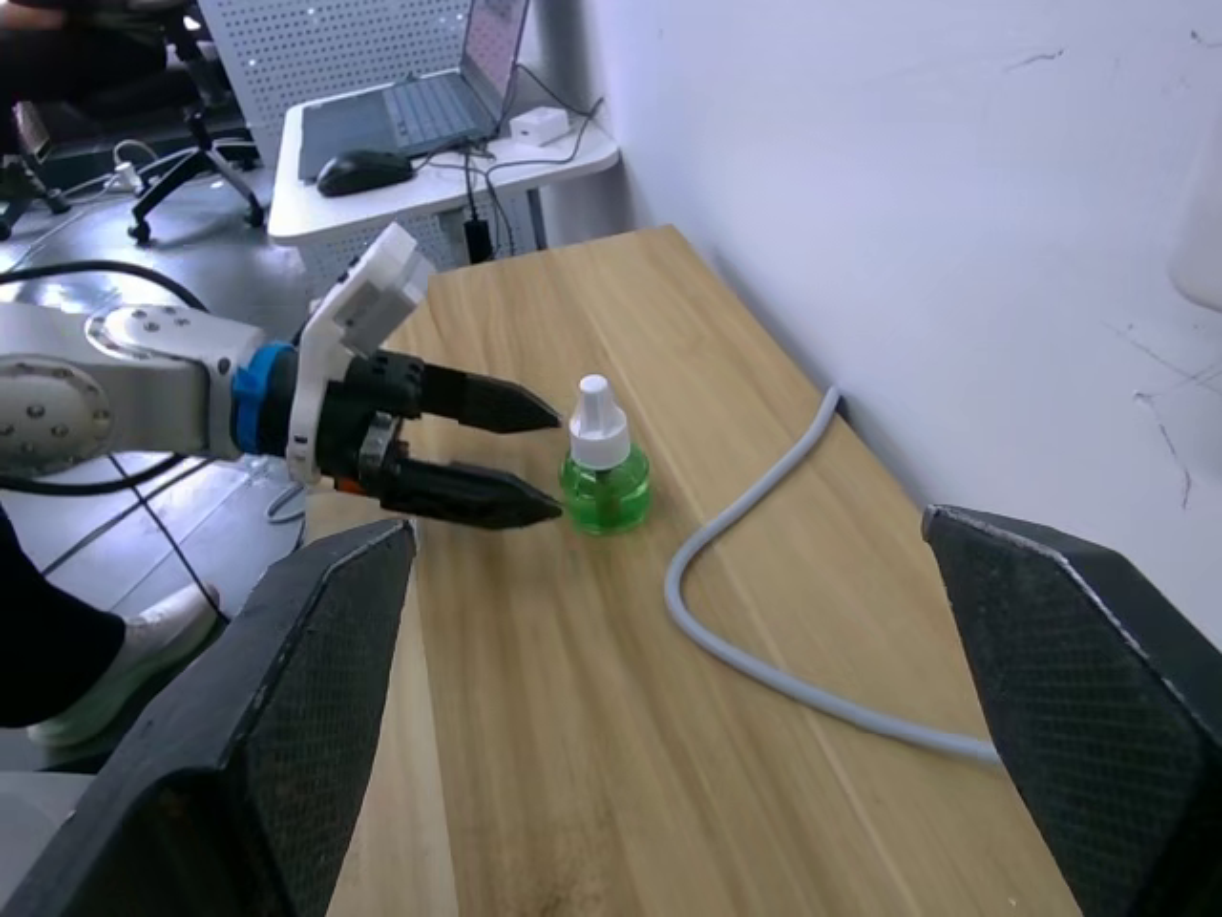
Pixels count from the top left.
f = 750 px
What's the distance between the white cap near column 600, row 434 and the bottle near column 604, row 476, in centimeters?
~2.2cm
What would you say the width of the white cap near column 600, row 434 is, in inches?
~1.1in
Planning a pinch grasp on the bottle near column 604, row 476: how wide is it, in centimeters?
~3.7cm
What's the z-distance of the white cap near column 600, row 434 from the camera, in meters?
~0.349m
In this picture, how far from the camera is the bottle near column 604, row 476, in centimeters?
~35.9cm
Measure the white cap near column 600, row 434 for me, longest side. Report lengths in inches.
~1.8in
